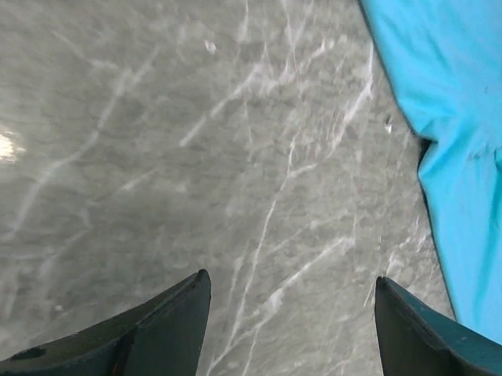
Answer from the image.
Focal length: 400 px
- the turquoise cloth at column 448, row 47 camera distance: 39 cm.
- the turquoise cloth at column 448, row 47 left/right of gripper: Right.
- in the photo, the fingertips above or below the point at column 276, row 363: Above.
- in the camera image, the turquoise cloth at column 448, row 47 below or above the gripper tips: Above.
